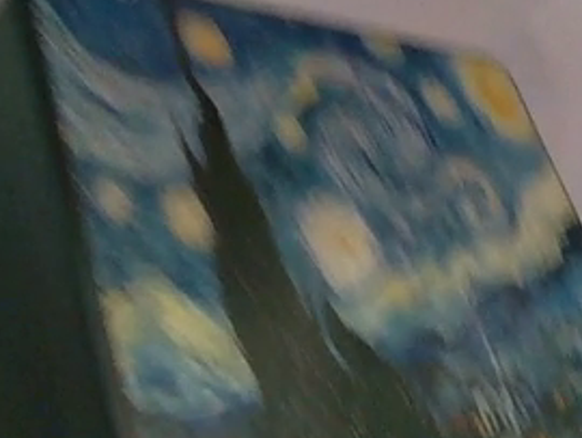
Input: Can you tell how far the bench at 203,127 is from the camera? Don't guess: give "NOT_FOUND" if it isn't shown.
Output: NOT_FOUND
Input: Give me the range from the camera to the surface at 251,244.
Output: ~233 mm.
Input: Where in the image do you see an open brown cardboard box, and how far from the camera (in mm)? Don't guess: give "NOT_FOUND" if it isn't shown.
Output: NOT_FOUND
Input: Can the camera see the box right now? True or false?
Output: True.
